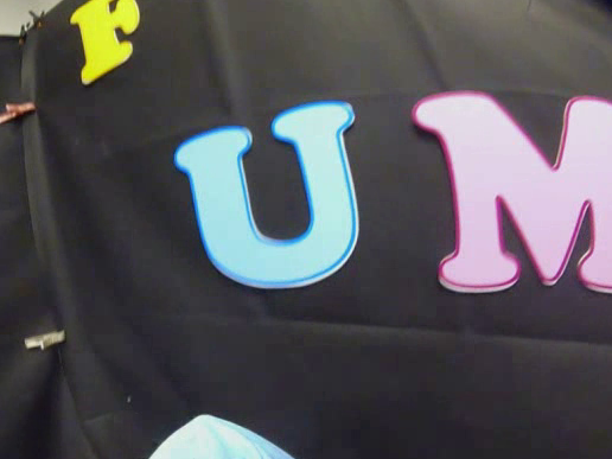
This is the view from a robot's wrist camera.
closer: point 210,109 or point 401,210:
point 401,210
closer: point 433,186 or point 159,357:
point 433,186
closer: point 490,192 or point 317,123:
point 490,192
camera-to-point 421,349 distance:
54 centimetres
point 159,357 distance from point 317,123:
62 centimetres
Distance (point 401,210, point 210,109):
38 centimetres
